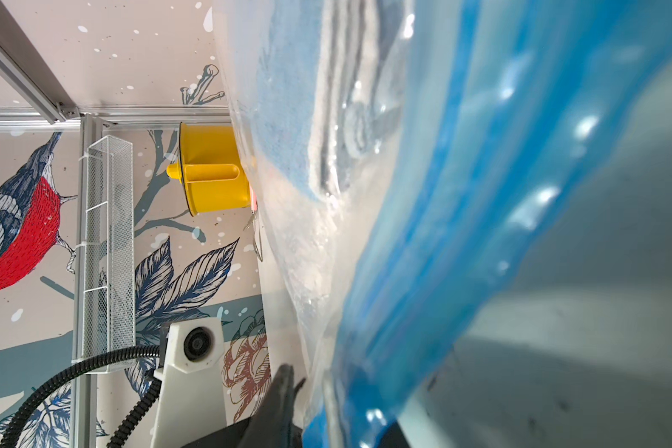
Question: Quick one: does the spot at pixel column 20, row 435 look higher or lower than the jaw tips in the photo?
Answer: Lower.

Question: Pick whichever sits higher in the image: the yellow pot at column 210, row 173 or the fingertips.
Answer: The yellow pot at column 210, row 173.

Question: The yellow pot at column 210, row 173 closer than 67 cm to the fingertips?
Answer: Yes.

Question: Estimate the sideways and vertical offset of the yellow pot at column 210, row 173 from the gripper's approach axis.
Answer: 19.4 cm left, 6.9 cm down.

